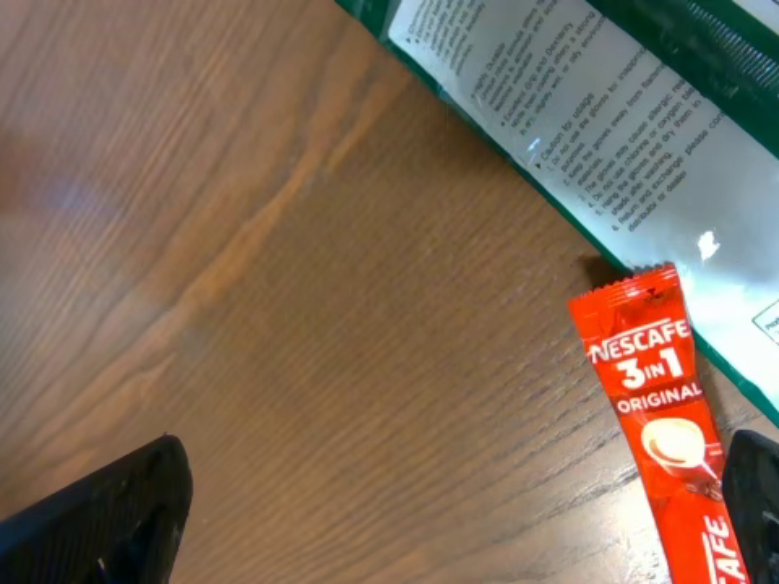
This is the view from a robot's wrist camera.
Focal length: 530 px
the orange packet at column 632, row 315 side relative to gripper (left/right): right
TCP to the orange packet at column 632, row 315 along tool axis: 0.07 m
